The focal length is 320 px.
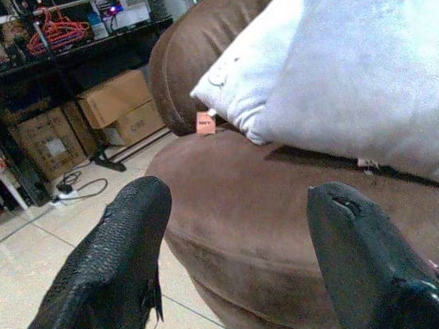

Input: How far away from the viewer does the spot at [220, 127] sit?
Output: ~725 mm
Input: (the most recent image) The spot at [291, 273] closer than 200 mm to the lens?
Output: no
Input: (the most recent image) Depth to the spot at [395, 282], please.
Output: ~61 mm
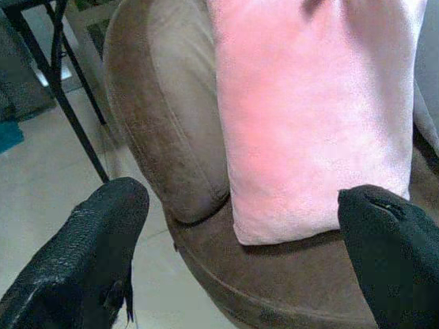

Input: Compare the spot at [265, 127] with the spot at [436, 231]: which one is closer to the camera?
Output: the spot at [436, 231]
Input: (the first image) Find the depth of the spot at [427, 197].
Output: ~384 mm
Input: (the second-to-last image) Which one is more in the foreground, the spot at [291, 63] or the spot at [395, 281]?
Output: the spot at [395, 281]
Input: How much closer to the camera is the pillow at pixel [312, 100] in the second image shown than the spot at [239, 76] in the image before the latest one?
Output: 253 mm
